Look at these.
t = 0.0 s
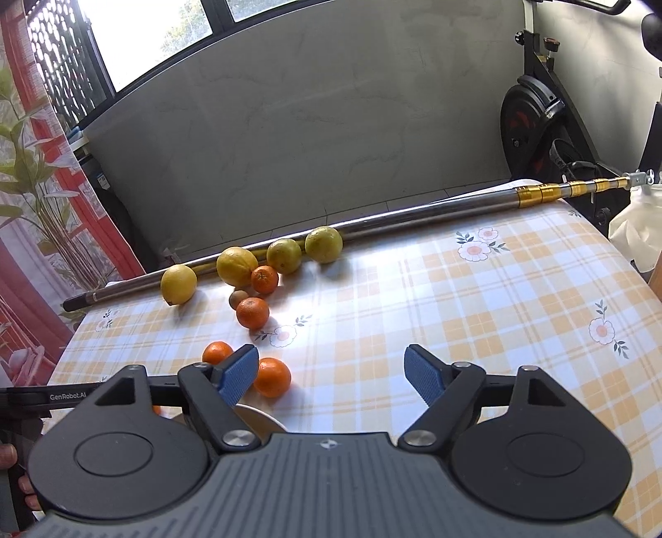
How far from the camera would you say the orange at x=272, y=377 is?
10.1 in

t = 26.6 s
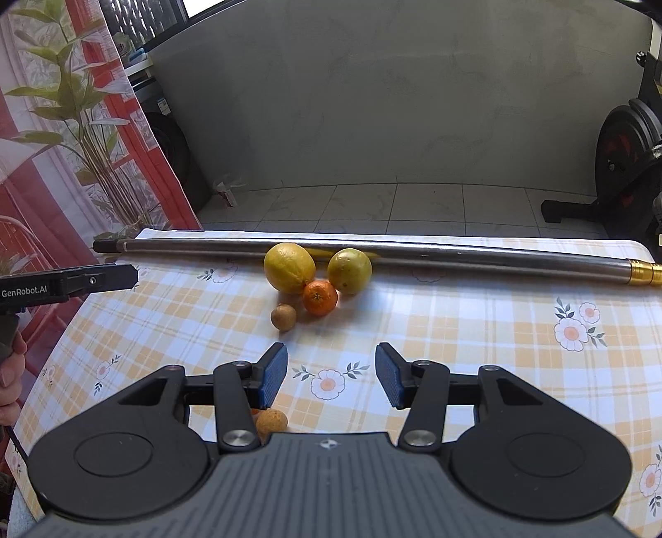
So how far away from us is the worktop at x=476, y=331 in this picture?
10.2 in

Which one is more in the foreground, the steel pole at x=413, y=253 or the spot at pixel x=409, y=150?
the steel pole at x=413, y=253

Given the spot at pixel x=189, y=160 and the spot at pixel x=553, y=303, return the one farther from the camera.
the spot at pixel x=189, y=160

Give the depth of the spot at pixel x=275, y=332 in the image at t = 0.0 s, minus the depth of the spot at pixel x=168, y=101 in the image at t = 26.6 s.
-37.9 in

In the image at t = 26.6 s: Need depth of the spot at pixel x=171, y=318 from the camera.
14.5 in

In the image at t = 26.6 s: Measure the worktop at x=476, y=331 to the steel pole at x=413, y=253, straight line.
4.3 in

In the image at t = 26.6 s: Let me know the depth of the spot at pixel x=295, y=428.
9.4 in

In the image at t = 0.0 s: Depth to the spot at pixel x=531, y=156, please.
34.0 in

